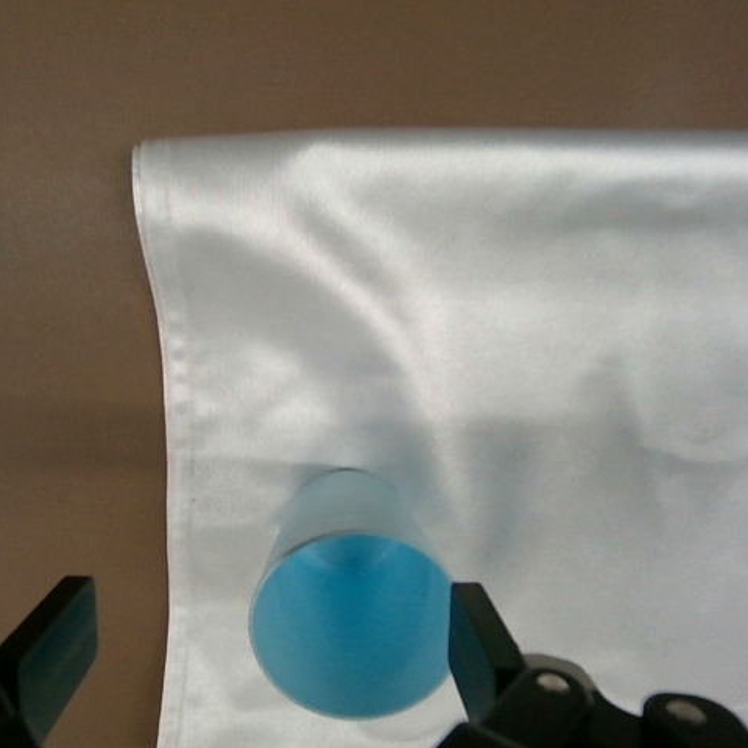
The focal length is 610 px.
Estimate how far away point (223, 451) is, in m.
0.286
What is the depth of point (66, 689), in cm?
13.4
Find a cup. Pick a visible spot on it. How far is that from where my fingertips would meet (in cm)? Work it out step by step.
Where the fingertips would meet: pixel (273, 609), depth ~ 16.4 cm
Cup: pixel (352, 631), depth ~ 25.6 cm
Ahead = object depth - fingertip depth = 25.6 - 16.4 = 9.2 cm
Right of the fingertips ~ 2.8 cm
Down from the fingertips ~ 4.4 cm
Straight-line distance = sqrt(ahead**2 + right**2 + down**2) = sqrt(9.2**2 + 2.8**2 + 4.4**2) = 10.6 cm
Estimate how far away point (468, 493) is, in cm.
28.6
